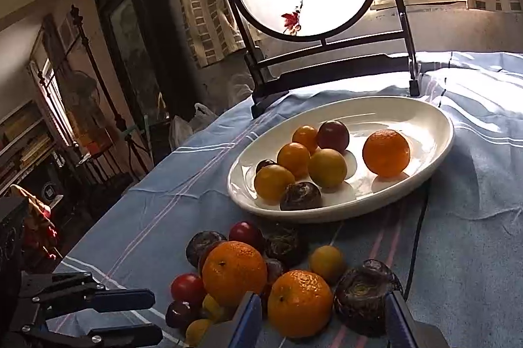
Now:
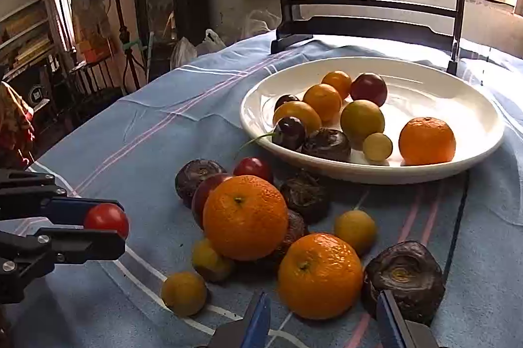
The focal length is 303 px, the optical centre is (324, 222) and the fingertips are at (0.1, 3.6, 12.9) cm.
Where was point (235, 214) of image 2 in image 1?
[221, 274]
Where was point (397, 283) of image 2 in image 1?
[358, 296]
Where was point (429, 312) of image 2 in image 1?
[387, 314]
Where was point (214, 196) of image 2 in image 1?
[207, 262]
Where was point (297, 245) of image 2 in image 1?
[276, 284]
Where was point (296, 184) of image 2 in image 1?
[275, 237]
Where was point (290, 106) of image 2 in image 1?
[265, 171]
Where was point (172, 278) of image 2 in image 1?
[190, 328]
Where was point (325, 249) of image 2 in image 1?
[295, 282]
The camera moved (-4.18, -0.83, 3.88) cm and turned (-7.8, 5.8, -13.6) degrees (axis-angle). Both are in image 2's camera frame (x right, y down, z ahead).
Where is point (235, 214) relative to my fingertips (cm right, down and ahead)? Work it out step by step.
Match in image 1: (221, 274)
Lens distortion: too large to triangulate
Estimated depth: about 13.6 cm
Right of the camera = (x - centre x) * depth / focal length = (235 - 324) * 13.6 / 303 = -4.0 cm
Down from the camera = (y - centre y) * depth / focal length = (214 - 222) * 13.6 / 303 = -0.4 cm
Offset = (right, down, depth) - fingertips = (-4.0, -0.4, 13.6) - (0.1, 3.6, 12.9) = (-4.1, -4.0, 0.7) cm
Would the fingertips close on that exact spot? no
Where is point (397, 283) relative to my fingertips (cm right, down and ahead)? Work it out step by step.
Match in image 1: (358, 296)
Lens distortion: small
Corrected for the turn = (358, 296) rotated by (7.8, -5.8, 13.6) degrees = (314, 256)
Disparity in x = 314 - 397 = -83 px
Pixels from centre = 314 - 324 = -10 px
Depth = (focal length * move right - pixels from centre * move ahead) / disparity = (303 * (-4.18) - (-10) * 3.88) / (-83) = (-1266.54 - (-38.8)) / (-83) = -1227.74 / (-83) = 14.8 cm
Right of the camera: about 3.7 cm
Down from the camera: about 3.1 cm
Offset = (right, down, depth) - fingertips = (3.7, 3.1, 14.8) - (0.1, 3.6, 12.9) = (3.6, -0.5, 1.9) cm
Would the fingertips close on that exact spot? no
